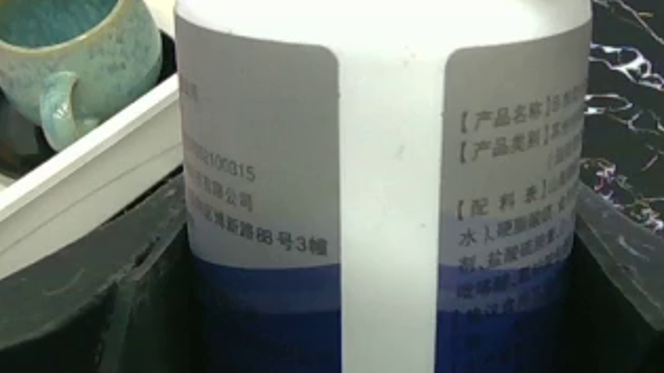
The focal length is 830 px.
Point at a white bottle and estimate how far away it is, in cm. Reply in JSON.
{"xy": [380, 66], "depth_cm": 7.9}
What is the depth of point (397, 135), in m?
0.081
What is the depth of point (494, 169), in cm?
8.5
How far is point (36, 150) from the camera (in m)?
0.523
